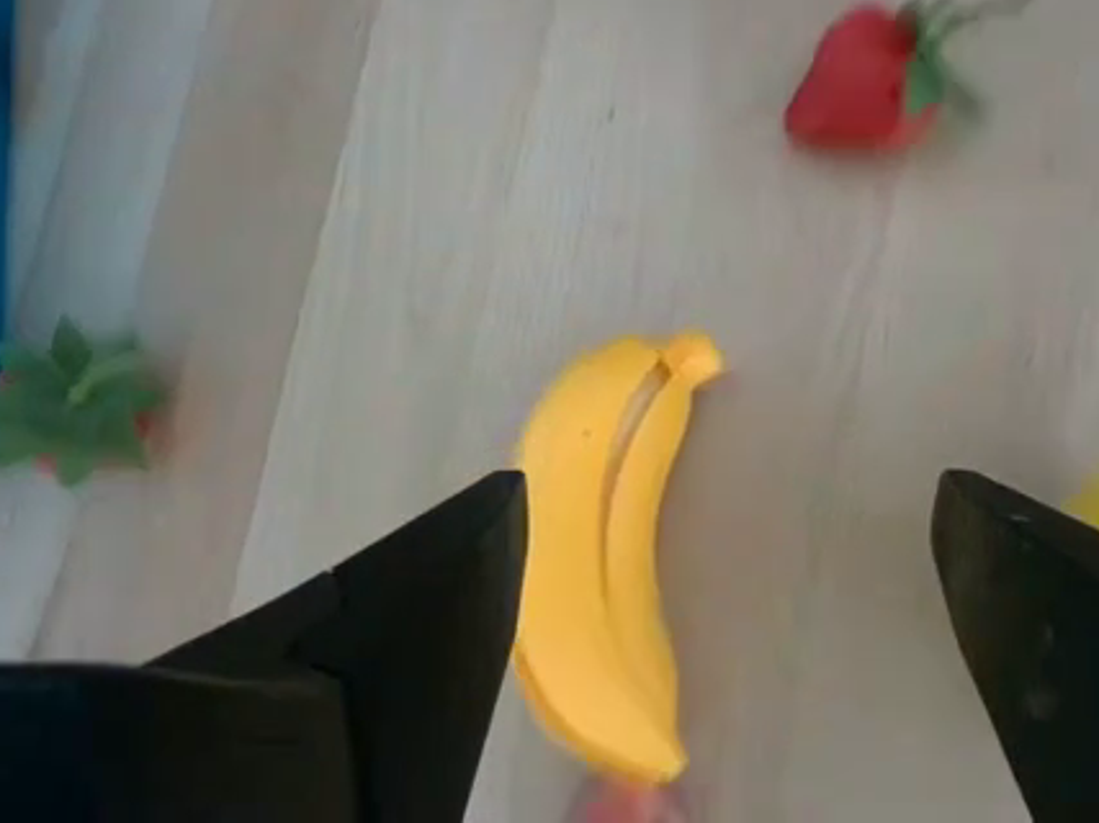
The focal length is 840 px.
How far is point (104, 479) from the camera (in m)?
0.211
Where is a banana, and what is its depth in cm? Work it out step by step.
Location: (595, 669)
Endpoints: (588, 759), (626, 339)
Size in the image = √((626 − 588)² + (759 − 339)²) = 422 px
Real size ≈ 8.7 cm
Distance from the camera = focal length × real size / size in the image = 840 × 8.7 / 422 = 17.3 cm
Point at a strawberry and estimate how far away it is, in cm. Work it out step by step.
Location: (876, 91)
Endpoints: (896, 10), (921, 136)
Size in the image = √((921 − 896)² + (136 − 10)²) = 128 px
Real size ≈ 2.8 cm
Distance from the camera = focal length × real size / size in the image = 840 × 2.8 / 128 = 18.4 cm
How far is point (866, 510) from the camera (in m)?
0.193
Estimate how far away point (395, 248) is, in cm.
21.2
